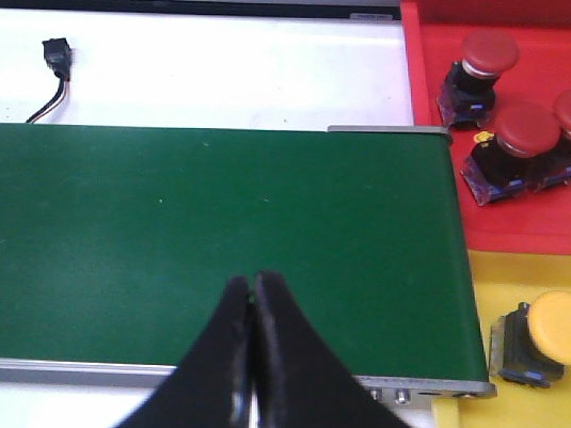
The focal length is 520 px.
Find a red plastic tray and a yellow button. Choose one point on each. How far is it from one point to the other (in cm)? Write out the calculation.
Red plastic tray: pixel (550, 19), depth ≈ 45.5 cm
Yellow button: pixel (561, 318), depth ≈ 26.6 cm
Difference in the image plane ≈ 22.8 cm
Depth difference = 45.5 − 26.6 = 18.9 cm
Total distance = √(difference in the image plane² + depth difference²) = √(22.8² + 18.9²) = 29.6 cm
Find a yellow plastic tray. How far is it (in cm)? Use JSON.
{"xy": [559, 413], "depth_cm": 31.0}
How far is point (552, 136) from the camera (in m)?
0.320
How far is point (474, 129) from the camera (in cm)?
41.3
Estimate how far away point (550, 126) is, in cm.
32.3
